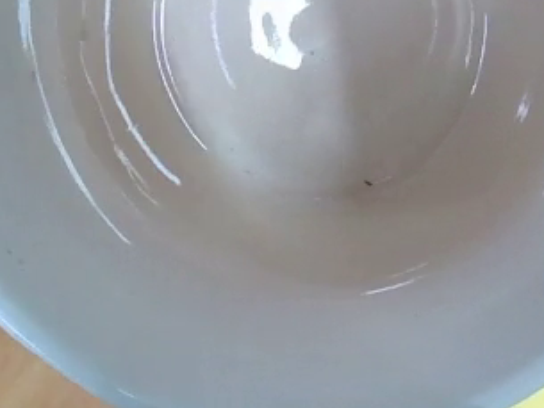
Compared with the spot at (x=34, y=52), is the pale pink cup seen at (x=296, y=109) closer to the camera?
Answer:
Nope
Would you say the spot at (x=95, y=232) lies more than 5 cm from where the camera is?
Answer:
Yep
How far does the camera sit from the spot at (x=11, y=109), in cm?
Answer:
9.9
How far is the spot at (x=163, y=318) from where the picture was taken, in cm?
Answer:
9.8
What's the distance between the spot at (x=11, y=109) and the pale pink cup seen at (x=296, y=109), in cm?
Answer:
5.6
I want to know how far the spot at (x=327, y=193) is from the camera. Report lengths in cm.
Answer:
13.6
